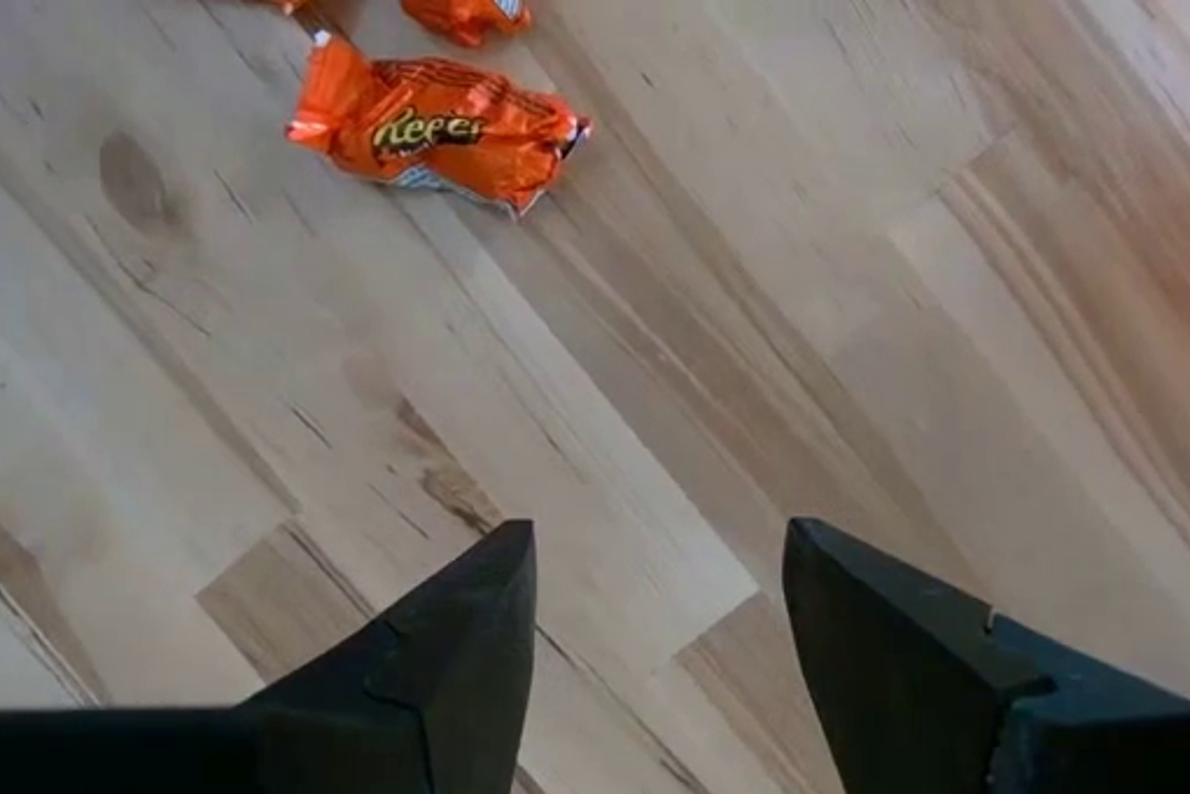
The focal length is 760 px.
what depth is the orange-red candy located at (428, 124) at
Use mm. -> About 191mm.
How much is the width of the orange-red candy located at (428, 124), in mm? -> About 33mm.
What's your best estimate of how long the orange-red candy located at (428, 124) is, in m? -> About 0.07m.
